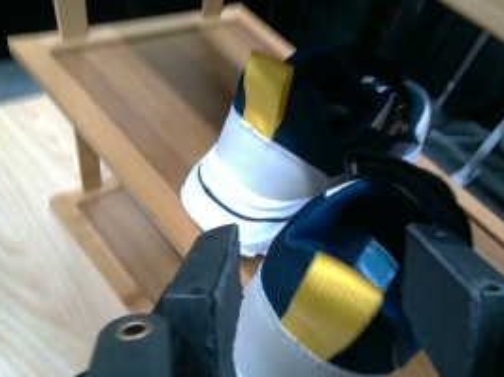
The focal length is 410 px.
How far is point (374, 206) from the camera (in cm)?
14.7
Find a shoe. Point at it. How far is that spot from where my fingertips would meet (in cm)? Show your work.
Where the fingertips would meet: at (320, 257), depth: about 11.2 cm
Shoe: at (323, 104), depth: about 19.5 cm
Forward = object depth - fingertip depth = 19.5 - 11.2 = 8.3 cm
Right of the fingertips: about 0.8 cm
Down from the fingertips: about -6.7 cm
Straight-line distance = sqrt(forward^2 + right^2 + down^2) = sqrt(8.3^2 + 0.8^2 + (-6.7)^2) = 10.7 cm
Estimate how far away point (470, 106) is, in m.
1.815
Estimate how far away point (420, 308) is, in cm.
9.1
